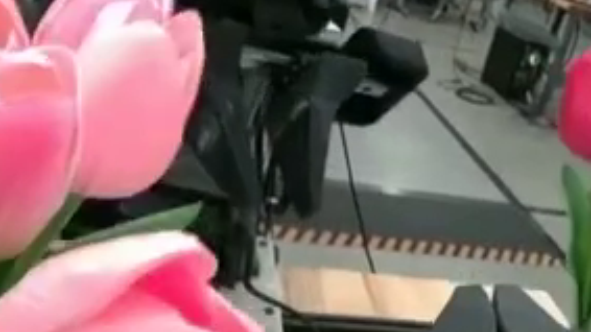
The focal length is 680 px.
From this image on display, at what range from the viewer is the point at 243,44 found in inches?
12.80

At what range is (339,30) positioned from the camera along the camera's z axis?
34.8cm

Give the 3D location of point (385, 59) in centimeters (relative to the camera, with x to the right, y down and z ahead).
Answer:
(4.9, -5.7, 36.1)

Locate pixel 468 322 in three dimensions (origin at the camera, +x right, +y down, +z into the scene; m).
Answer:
(0.023, 0.021, 0.085)

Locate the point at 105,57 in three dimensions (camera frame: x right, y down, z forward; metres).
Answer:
(-0.040, -0.023, 0.159)

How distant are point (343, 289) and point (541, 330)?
0.574 m

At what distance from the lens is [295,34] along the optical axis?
334mm

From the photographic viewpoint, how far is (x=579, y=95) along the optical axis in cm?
26.1

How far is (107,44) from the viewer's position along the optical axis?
161 mm

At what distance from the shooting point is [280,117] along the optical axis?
0.336m

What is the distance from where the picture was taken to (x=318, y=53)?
1.129 ft

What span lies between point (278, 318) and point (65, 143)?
0.428 m

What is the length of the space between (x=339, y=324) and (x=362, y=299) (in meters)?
0.062

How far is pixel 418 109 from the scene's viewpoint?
4.224 m

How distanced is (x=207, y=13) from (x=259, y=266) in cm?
24.9

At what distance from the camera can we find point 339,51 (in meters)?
0.350
